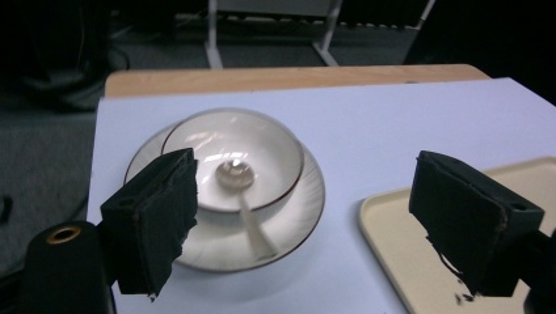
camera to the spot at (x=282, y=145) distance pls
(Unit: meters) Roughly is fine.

0.26m

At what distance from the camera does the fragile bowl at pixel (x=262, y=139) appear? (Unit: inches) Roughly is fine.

11in

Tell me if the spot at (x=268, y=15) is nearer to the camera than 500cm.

Yes

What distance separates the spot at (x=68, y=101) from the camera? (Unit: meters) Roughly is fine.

1.20m

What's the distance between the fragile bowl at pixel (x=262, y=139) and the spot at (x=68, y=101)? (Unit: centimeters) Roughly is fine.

129cm

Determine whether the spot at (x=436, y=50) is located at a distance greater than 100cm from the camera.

Yes

